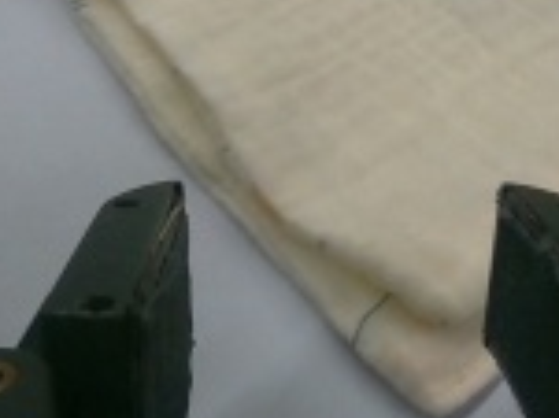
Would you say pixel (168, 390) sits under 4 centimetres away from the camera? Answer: no
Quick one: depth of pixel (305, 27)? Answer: roughly 19.0 centimetres
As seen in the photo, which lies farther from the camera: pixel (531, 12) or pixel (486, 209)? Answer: pixel (531, 12)
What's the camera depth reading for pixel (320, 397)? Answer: roughly 13.8 centimetres
